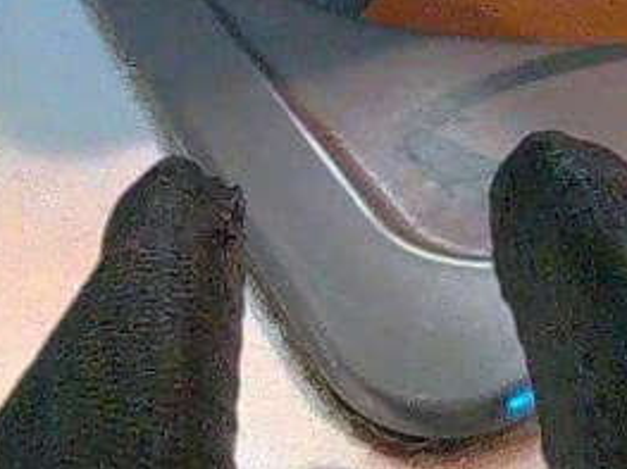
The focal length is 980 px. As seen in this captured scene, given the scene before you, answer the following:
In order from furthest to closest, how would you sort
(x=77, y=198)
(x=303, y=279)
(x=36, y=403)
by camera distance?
(x=77, y=198) > (x=303, y=279) > (x=36, y=403)

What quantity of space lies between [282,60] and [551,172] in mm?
118

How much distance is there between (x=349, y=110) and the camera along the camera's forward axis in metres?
0.187

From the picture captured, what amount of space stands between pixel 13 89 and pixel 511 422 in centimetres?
13.8

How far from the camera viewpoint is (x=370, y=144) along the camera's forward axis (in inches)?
7.06

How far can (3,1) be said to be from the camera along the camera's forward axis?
24.7 centimetres

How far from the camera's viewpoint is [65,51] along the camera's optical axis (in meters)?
0.223

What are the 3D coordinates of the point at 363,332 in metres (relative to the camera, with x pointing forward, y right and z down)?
(0.147, 0.007, 0.015)

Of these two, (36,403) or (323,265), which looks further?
(323,265)

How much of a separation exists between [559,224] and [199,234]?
0.105 ft

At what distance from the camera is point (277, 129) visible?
0.612ft

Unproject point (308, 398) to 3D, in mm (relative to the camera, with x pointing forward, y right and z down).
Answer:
(145, -1, 24)

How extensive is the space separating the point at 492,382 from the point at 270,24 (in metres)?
0.106

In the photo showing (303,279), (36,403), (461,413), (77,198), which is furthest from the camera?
(77,198)

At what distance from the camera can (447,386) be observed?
0.138 m

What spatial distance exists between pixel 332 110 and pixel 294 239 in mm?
35

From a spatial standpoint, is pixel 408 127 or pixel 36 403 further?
pixel 408 127

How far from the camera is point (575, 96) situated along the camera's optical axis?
0.177 meters

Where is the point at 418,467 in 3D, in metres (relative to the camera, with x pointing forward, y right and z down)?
(0.136, 0.014, 0.032)

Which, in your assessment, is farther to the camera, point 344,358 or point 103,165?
point 103,165

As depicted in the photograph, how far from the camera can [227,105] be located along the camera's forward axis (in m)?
0.194

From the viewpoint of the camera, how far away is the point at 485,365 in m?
0.139
